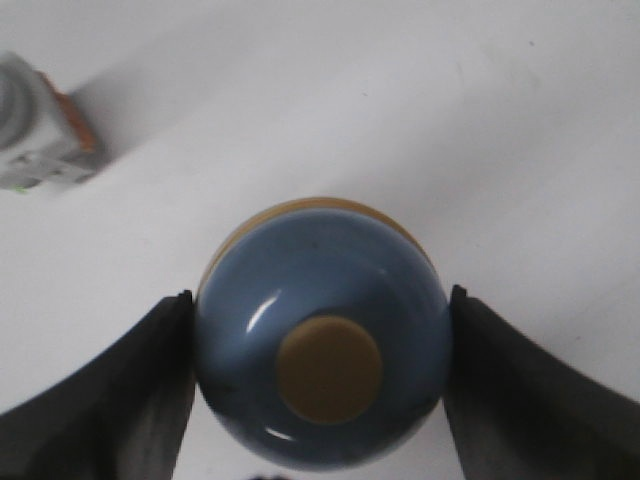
The distance between the camera and the point at column 260, row 132 comes out to 21.9 cm.
Looking at the point at column 313, row 331 and the point at column 572, row 56, the camera sits closer to the point at column 313, row 331.
The range from the camera to the point at column 313, row 305 is 8.9 cm.
In this image, the depth of the point at column 404, row 34 is roughly 22.6 cm.
In the depth comparison of the point at column 308, row 456 and the point at column 181, row 26, the closer one is the point at column 308, row 456.
Between the point at column 404, row 34 and the point at column 260, row 132, the distance is 8.0 cm.
The estimated distance from the point at column 313, row 305 to the point at column 308, row 456 is 2.9 cm.
